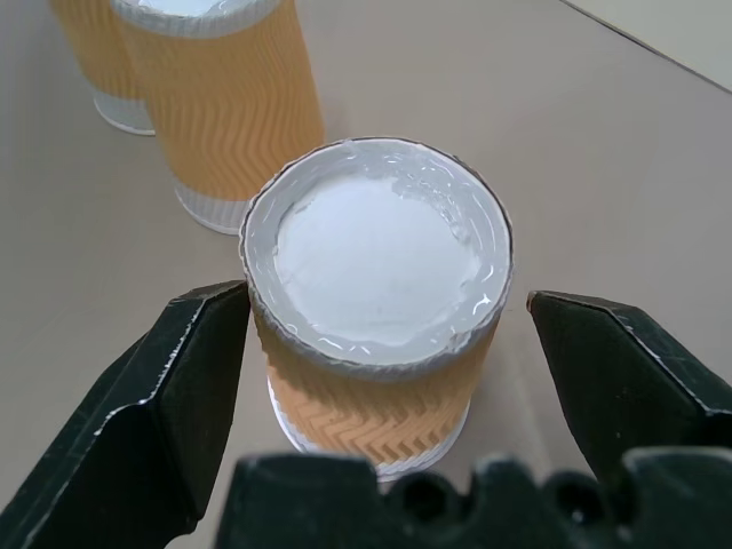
**Question:** How do the spot at pixel 467,195 and the spot at pixel 649,87 compare, which is closer to the camera? Answer in a sentence.
**Answer:** The spot at pixel 467,195 is closest.

**Question:** Distance to the spot at pixel 195,94 exceeds distance to the spot at pixel 605,363 by how much? A rough figure will do. Tell me briefly.
**Answer:** 7 cm behind.

**Question:** How far is the spot at pixel 424,279 to the spot at pixel 195,94? A rough figure will do. Tell me briefly.
**Answer:** 11 cm or so.

**Question:** How far does the spot at pixel 467,195 sit from the spot at pixel 605,363? A rough figure will do. Answer in a sentence.
**Answer:** I get 4 cm.

**Question:** how far away is the spot at pixel 424,279 from the camera in this shot
A rough figure will do. Answer in a sentence.
**Answer:** It's 9 cm away.

**Question:** Along the viewing direction, how far away is the spot at pixel 373,419? A rough figure will do. Tell me briefly.
**Answer:** Estimated at 10 cm.

**Question:** Tell me how far it is between the spot at pixel 649,87 and the spot at pixel 373,419. A rough figure will do. Tell me briefly.
**Answer:** 26 cm

